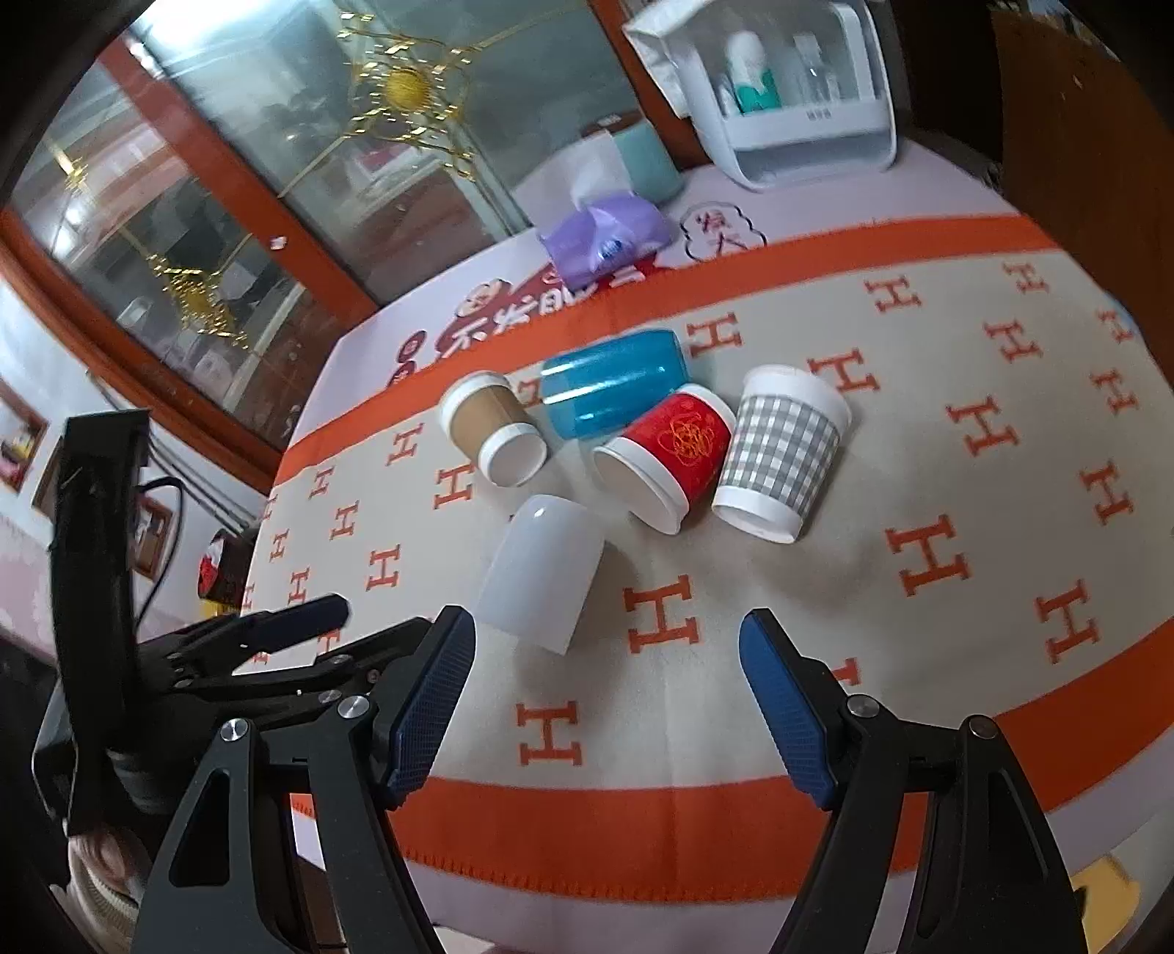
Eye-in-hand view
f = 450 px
### With a depth crop keeping only points farther than some threshold, which of the purple tissue pack or the red cup at column 666, row 459 could be kept while the other is removed?
the purple tissue pack

### With y pointing up, when moving the mouse from the white cup at column 548, row 555 to the purple tissue pack, is the vertical offset negative or positive?
positive

### If the true camera distance of the red cup at column 666, row 459 were mistakenly recorded as the distance of the purple tissue pack, would the recorded value for the purple tissue pack be too high or too low?
too low

### If this photo were turned upside down, which would then appear higher in it: the red cup at column 666, row 459 or the purple tissue pack?
the red cup

